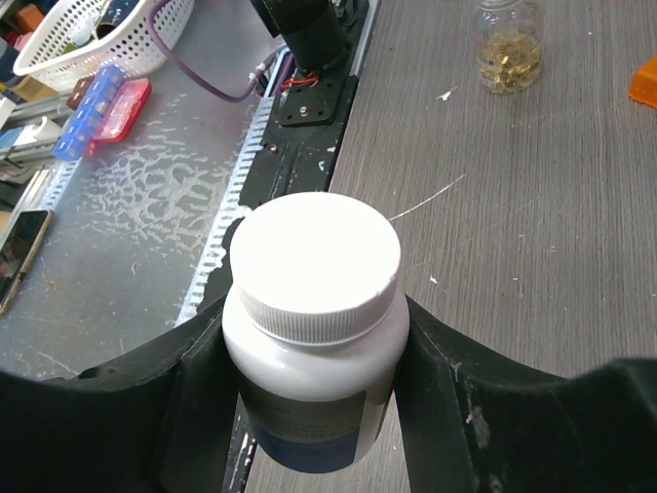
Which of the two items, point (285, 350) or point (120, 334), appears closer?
point (285, 350)

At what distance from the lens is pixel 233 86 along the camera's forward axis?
0.55 metres

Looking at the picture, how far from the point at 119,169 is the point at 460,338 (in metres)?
0.59

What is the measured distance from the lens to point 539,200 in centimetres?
30.3

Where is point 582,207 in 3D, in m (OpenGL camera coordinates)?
(0.187, 0.031, -0.287)

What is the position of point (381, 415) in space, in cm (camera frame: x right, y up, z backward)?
(1.7, -4.8, -11.7)

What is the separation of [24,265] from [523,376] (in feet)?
2.17

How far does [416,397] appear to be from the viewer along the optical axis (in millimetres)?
102

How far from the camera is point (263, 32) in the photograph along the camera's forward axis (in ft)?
1.90

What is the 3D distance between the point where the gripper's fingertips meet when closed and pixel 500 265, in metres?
0.20

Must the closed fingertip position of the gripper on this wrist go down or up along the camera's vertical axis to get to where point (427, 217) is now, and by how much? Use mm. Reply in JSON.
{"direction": "up", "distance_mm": 46}

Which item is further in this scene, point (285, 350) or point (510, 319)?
point (510, 319)

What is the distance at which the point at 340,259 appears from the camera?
0.289ft

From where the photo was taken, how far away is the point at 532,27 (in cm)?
31.2

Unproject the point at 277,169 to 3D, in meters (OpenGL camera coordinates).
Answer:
(-0.049, 0.087, -0.434)

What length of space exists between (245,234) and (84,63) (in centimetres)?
73.0

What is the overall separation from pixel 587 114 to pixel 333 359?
13.17 inches

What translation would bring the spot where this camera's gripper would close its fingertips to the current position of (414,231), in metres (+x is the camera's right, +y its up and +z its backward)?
(0.078, 0.034, -0.188)

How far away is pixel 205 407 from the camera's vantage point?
3.81 inches

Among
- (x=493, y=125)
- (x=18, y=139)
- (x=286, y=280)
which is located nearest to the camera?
(x=286, y=280)

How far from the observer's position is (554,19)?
1.215 ft

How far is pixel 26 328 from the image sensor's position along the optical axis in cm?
50.2

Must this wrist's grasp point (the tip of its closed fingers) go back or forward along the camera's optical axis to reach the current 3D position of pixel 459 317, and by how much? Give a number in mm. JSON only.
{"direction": "forward", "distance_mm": 141}

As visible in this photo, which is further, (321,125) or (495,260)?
(321,125)

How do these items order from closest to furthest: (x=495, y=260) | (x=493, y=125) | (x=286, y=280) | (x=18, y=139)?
1. (x=286, y=280)
2. (x=495, y=260)
3. (x=493, y=125)
4. (x=18, y=139)

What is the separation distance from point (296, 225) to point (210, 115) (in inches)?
19.48

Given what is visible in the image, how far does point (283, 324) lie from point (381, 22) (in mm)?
494
